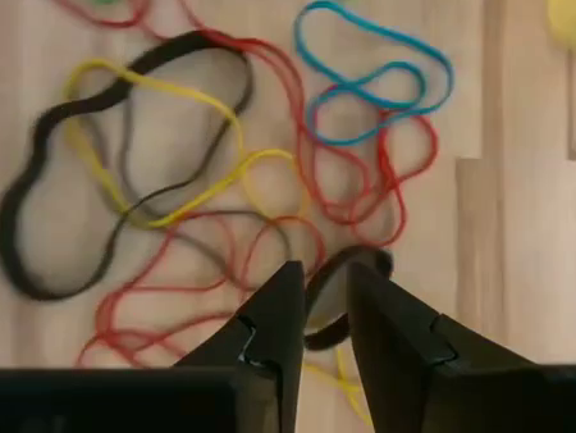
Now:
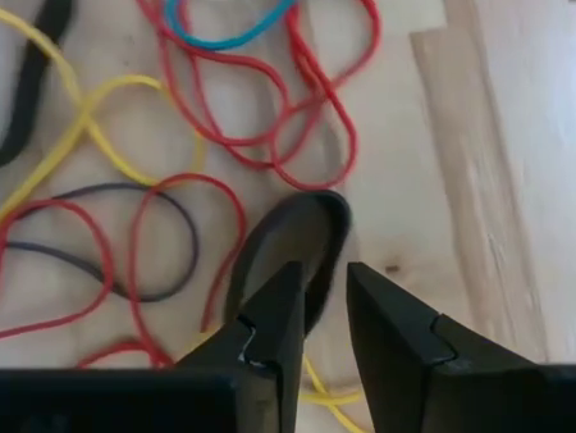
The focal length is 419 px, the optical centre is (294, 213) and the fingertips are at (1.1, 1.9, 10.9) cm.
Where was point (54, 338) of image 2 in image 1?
[184, 300]
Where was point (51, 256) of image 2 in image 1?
[198, 248]
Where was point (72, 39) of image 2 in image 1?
[245, 118]
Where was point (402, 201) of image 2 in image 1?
[427, 267]
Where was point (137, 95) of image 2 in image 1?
[275, 161]
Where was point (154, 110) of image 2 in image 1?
[283, 173]
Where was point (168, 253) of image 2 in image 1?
[269, 263]
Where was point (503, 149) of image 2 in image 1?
[502, 247]
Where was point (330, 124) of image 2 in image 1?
[391, 206]
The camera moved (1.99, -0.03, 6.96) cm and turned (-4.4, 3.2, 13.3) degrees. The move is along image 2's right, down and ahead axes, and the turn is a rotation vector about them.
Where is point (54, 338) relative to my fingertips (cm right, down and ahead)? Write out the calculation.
Match in image 1: (184, 300)
Lens distortion: small
Without the rotation = (184, 300) rotated by (4.4, -3.2, -13.3) degrees = (180, 294)
Shift in x = 180 - 54 = 126 px
Pixels from centre = 180 - 294 = -114 px
Depth = (focal length * move right - pixels from centre * move ahead) / shift = (419 * 1.99 - (-114) * 6.96) / 126 = (833.81 - (-793.44)) / 126 = 1627.25 / 126 = 12.9 cm
Right of the camera = (x - centre x) * depth / focal length = (54 - 294) * 12.9 / 419 = -7.4 cm
Down from the camera = (y - centre y) * depth / focal length = (338 - 213) * 12.9 / 419 = 3.8 cm
Offset = (right, down, depth) - fingertips = (-7.4, 3.8, 12.9) - (1.1, 1.9, 10.9) = (-8.5, 1.9, 2.0) cm
If I closed now, would that point be between the fingertips? no
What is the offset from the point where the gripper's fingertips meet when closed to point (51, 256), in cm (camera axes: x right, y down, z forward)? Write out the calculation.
Match in image 1: (198, 248)
Lens distortion: small
Without the rotation = (198, 248) rotated by (4.4, -3.2, -13.3) degrees = (181, 240)
Shift in x = 181 - 51 = 130 px
Pixels from centre = 181 - 294 = -113 px
Depth = (focal length * move right - pixels from centre * move ahead) / shift = (419 * 1.99 - (-113) * 6.96) / 130 = (833.81 - (-786.48)) / 130 = 1620.29 / 130 = 12.5 cm
Right of the camera = (x - centre x) * depth / focal length = (51 - 294) * 12.5 / 419 = -7.2 cm
Down from the camera = (y - centre y) * depth / focal length = (256 - 213) * 12.5 / 419 = 1.3 cm
Offset = (right, down, depth) - fingertips = (-7.2, 1.3, 12.5) - (1.1, 1.9, 10.9) = (-8.3, -0.6, 1.6) cm
If I closed now, would that point be between the fingertips? no
